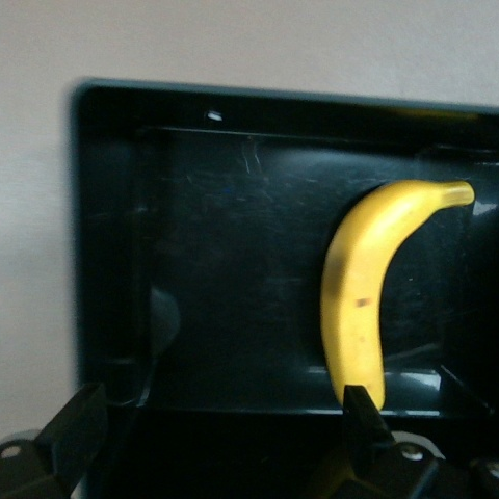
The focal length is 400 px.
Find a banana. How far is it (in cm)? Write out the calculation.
Location: (365, 243)
Endpoints: (331, 381), (419, 181)
Span in the image = √((419 − 331)² + (381 − 181)²) = 219 px
Actual span ≈ 15.6 cm
Depth = focal length × actual span ÷ span in the image = 400 × 15.6 ÷ 219 = 28.5 cm
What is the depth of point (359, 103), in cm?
19.0
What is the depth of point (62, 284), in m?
0.306
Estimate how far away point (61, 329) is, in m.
0.313
